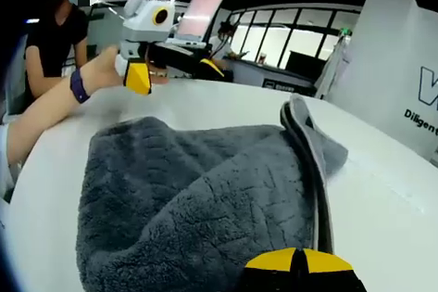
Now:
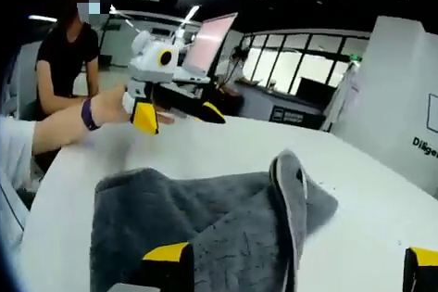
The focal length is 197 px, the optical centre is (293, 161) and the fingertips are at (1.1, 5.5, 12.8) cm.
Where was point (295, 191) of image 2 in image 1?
[310, 132]
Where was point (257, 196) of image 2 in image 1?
[271, 138]
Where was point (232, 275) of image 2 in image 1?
[259, 210]
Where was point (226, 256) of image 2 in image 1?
[249, 187]
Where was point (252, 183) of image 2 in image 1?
[259, 131]
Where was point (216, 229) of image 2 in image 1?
[234, 161]
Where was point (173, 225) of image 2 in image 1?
[181, 166]
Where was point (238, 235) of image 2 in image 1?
[260, 167]
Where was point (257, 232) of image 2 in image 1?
[279, 165]
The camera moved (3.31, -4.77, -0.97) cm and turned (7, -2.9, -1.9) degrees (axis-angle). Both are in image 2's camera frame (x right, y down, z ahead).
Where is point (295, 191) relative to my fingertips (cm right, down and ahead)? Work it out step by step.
In image 1: (310, 132)
Lens distortion: small
Corrected for the turn = (310, 132) rotated by (-7, 2.9, 1.9) degrees = (320, 157)
Parallax in y = 157 - 191 = -34 px
Pixels from centre = 157 - 161 = -4 px
Depth = (focal length * move down - pixels from centre * move ahead) / parallax = (197 * (-4.77) - (-4) * (-0.97)) / (-34) = (-939.69 - 3.88) / (-34) = -943.57 / (-34) = 27.8 cm
Right of the camera ~ 0.3 cm
Down from the camera ~ 4.4 cm
From the fingertips = (right, down, depth) - fingertips = (0.3, 4.4, 27.8) - (1.1, 5.5, 12.8) = (-0.8, -1.1, 15.0) cm
Is that point where the fingertips would close? no
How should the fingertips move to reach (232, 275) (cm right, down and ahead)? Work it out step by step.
In image 1: (259, 210)
Lens distortion: too large to triangulate
Depth ~ 14.6 cm
Right of the camera ~ -5.4 cm
Down from the camera ~ 10.1 cm
From the fingertips = (right, down, depth) - fingertips = (-5.4, 10.1, 14.6) - (1.1, 5.5, 12.8) = (-6.5, 4.6, 1.8) cm
Is that point where the fingertips would close? no
